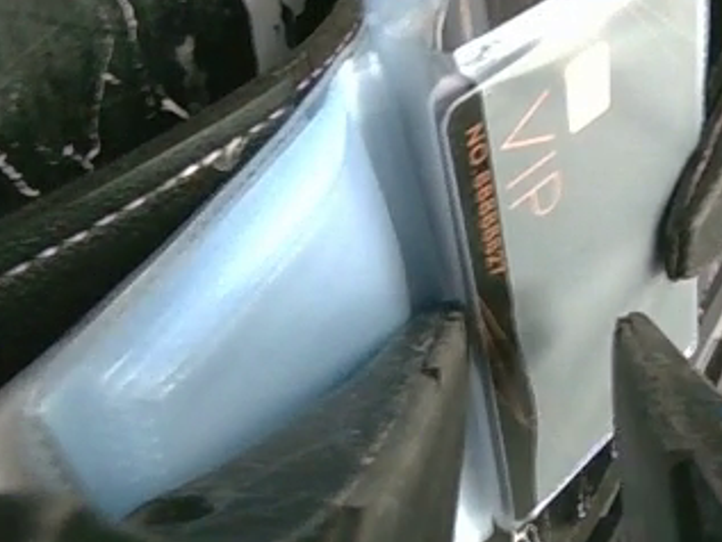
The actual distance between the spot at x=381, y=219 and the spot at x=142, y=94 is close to 0.036 meters.
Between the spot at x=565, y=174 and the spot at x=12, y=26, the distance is 0.074 meters.
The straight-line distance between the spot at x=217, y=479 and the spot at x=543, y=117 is 0.070 meters.
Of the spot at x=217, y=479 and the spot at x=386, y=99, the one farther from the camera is the spot at x=386, y=99.
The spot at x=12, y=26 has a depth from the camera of 0.122 meters.
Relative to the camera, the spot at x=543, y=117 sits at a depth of 0.134 meters.
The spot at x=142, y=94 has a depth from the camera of 0.141 meters.
